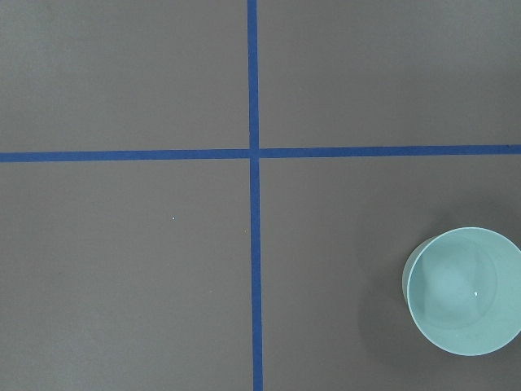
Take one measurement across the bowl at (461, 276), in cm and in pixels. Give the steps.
True size ~ 12.0 cm
Edge pixels: (461, 228), (461, 354)
Apparent size = 354 - 228 = 126 px
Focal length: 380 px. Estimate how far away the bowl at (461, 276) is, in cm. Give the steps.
Depth = focal length * true size / apparent size = 380 * 12.0 / 126 = 36.2 cm
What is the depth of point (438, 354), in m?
0.399
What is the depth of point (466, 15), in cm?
39.7
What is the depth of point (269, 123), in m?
0.399
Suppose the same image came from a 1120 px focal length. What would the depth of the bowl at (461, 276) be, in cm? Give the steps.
Depth = focal length * true size / apparent size = 1120 * 12.0 / 126 = 106.7 cm
